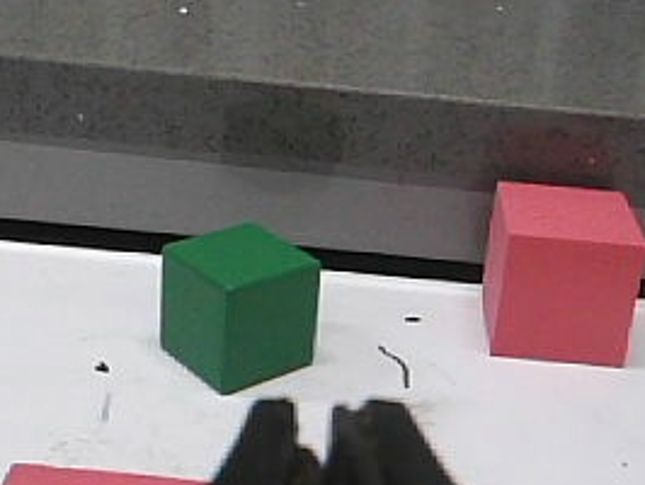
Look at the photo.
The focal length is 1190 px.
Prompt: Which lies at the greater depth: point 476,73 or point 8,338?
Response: Point 476,73.

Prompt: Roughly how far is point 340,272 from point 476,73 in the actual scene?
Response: 120 millimetres.

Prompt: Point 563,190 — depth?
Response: 552 millimetres.

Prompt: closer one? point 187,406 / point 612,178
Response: Point 187,406.

